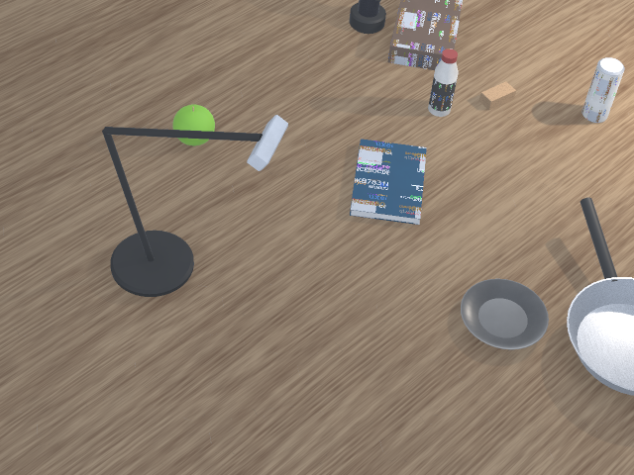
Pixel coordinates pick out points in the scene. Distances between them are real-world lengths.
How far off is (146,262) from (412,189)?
1.705 ft

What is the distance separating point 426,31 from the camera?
90.34 inches

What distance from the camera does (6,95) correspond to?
84.81 inches

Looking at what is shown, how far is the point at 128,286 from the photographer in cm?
183.8

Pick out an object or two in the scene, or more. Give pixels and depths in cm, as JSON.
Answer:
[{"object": "box", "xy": [424, 32], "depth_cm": 229.2}, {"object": "can", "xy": [602, 89], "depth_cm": 213.5}]

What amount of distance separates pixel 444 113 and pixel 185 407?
84.7 centimetres

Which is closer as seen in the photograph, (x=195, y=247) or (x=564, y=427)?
(x=564, y=427)

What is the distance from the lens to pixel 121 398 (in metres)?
1.711

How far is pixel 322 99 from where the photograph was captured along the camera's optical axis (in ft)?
7.225

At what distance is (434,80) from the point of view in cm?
213.8

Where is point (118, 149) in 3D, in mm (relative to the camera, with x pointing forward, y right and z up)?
(2073, -382, 169)

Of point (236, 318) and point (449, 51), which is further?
point (449, 51)

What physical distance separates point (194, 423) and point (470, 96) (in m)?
0.948

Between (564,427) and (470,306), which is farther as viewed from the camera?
(470,306)

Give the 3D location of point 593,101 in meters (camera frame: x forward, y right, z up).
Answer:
(2.165, 0.557, 0.274)

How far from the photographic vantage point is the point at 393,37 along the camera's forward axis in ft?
7.464

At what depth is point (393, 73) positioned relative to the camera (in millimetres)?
2268

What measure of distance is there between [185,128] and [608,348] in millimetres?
869
